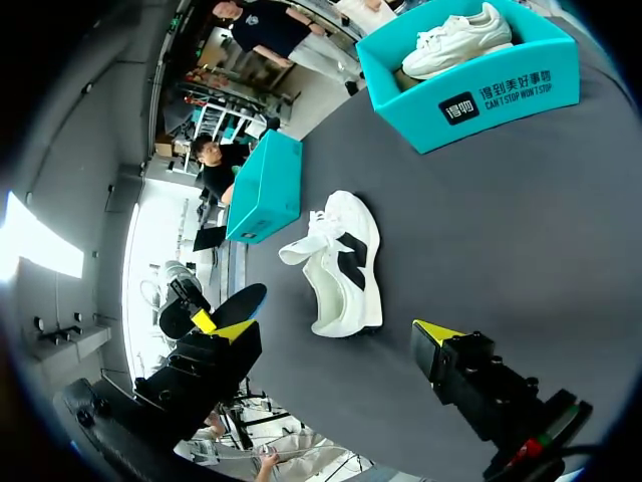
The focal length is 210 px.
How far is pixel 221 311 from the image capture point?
282 millimetres

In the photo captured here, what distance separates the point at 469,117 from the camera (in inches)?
9.07

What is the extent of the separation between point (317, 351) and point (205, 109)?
3.61 metres

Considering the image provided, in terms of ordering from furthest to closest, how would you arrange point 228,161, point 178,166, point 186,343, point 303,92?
1. point 178,166
2. point 303,92
3. point 228,161
4. point 186,343

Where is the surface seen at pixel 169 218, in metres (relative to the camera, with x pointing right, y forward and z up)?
(-3.499, 3.347, 0.602)

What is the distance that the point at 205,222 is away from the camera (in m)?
3.71

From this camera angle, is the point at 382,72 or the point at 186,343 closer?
the point at 186,343

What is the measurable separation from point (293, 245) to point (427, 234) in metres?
0.22

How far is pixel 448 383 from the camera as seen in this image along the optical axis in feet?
0.21

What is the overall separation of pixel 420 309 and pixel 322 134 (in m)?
0.58

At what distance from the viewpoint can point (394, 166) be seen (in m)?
0.39

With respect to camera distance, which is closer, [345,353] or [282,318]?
[345,353]

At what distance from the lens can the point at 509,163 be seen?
0.22 m

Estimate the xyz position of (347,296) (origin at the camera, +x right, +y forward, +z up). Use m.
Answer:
(0.017, 0.328, -0.078)

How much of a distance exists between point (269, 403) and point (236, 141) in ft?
13.61

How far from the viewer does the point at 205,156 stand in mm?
1248

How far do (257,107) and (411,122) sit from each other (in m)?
3.42

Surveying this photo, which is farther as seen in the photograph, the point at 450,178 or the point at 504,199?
the point at 450,178

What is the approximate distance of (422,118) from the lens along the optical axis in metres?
0.25

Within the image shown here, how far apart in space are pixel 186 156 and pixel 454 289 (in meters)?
5.28

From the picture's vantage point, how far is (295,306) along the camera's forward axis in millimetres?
581

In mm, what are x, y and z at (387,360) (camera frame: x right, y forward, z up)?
(93, 339, -208)

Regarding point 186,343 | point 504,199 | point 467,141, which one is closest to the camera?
point 186,343
